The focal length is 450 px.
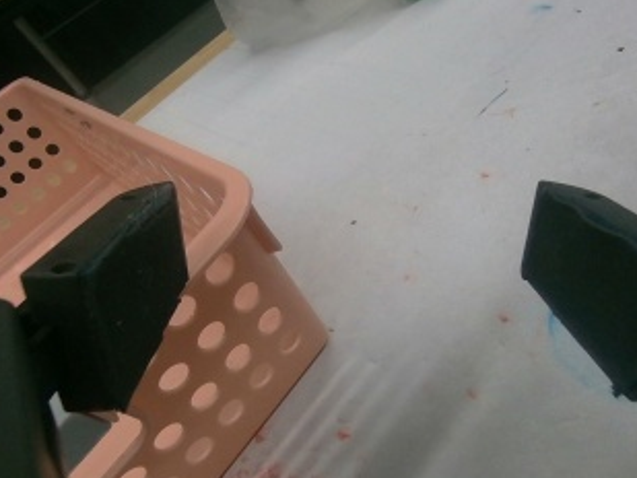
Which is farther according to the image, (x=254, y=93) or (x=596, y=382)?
(x=254, y=93)

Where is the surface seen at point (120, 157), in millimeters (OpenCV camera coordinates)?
(-100, -41, 230)

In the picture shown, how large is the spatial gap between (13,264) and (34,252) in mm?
16

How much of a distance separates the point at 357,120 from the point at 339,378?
6.23 inches

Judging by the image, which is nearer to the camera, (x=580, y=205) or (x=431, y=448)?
(x=580, y=205)

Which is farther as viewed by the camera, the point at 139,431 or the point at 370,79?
the point at 370,79

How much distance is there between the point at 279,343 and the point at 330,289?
0.047 metres

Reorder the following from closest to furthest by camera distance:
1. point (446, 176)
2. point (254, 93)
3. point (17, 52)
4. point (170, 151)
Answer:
point (170, 151), point (446, 176), point (254, 93), point (17, 52)

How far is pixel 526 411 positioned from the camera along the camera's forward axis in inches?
5.28

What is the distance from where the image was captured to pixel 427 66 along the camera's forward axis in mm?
272

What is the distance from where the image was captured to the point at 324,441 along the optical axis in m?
0.154

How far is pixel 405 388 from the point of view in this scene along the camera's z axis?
0.154 m

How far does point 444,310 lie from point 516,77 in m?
0.143

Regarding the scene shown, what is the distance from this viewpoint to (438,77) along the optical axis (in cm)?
26.0

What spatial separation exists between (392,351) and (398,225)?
0.061 metres

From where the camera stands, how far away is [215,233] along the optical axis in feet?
0.353

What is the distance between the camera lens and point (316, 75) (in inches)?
12.64

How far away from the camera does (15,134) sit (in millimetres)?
310

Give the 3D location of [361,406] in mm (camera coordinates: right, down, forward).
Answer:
(15, 59, 156)

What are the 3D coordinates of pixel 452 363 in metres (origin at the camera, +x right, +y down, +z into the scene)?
(0.046, 0.043, 0.152)

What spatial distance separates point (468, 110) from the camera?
0.231 metres

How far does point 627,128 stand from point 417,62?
13.4 cm

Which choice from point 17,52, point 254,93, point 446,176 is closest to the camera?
point 446,176
